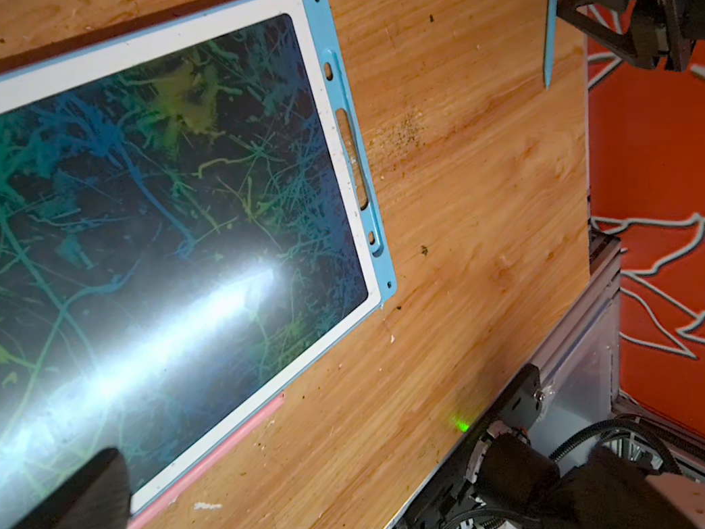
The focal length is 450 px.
Given 58 centimetres, is the surface at 244,471 nearer the camera than that?
Yes
Camera distance of the surface at 145,13? A rough figure will do. Say it as you would aloud.
Eighteen centimetres
What's the depth to the surface at 587,328? A rough figure will do. Say it as you would aloud.
Fifty-seven centimetres
